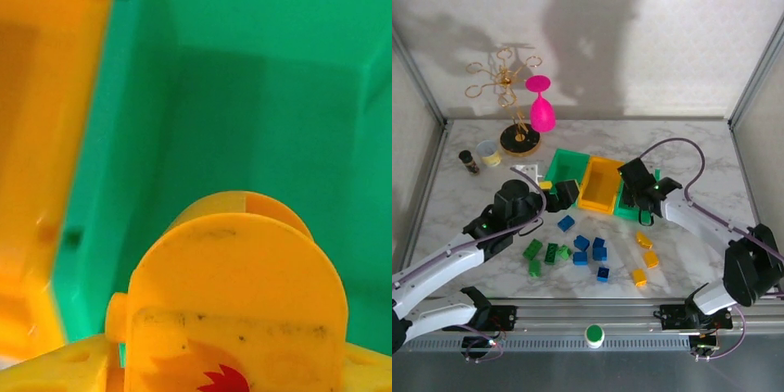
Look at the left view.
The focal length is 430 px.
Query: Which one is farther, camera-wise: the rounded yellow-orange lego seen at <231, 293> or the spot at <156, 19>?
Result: The spot at <156, 19>.
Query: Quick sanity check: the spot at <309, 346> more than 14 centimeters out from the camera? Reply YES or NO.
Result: NO.
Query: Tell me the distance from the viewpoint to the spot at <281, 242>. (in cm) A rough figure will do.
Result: 7 centimeters.
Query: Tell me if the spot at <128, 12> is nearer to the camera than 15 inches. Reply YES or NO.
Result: YES.
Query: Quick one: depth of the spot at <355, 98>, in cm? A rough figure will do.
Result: 22 centimeters.
